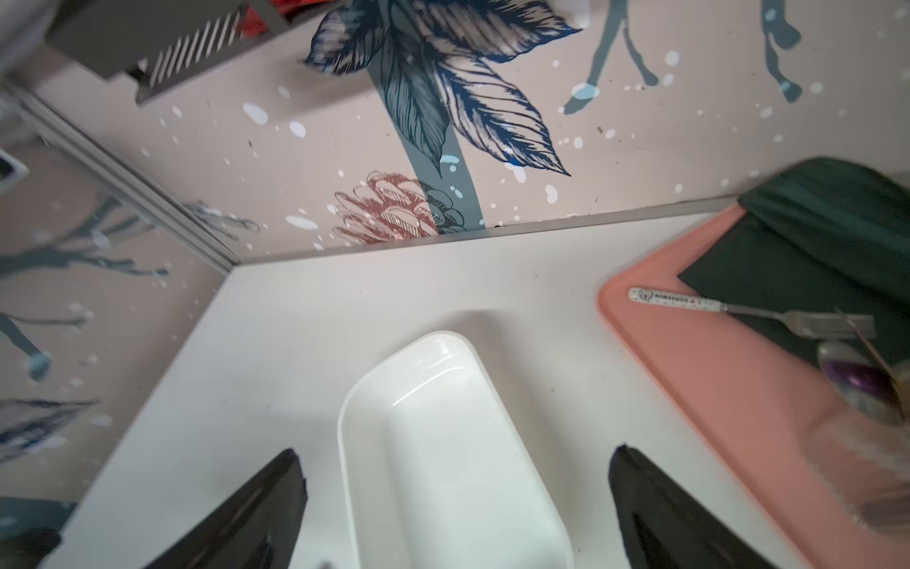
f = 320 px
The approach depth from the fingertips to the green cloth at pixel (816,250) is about 0.23m.
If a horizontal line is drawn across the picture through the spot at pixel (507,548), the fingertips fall above it.
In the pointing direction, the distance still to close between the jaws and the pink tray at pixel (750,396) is 0.15m.
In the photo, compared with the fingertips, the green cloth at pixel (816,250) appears higher.
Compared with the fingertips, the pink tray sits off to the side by 0.26m to the right.
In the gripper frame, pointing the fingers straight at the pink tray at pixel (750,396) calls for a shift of 0.26m to the right and 0.12m down.
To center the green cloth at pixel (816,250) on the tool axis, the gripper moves 0.35m to the right and 0.03m down.
